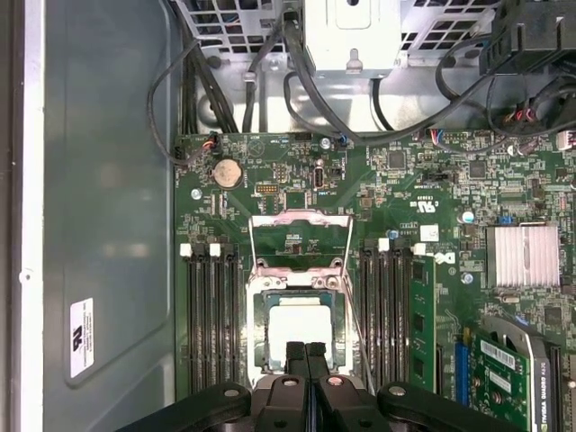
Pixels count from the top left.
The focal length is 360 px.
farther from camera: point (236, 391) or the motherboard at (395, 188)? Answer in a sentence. That would be the motherboard at (395, 188).
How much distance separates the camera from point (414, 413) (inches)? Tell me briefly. Estimated at 3.8 in.
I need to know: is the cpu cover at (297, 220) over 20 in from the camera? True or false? False.
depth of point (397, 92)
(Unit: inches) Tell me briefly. Estimated at 10.7 in.
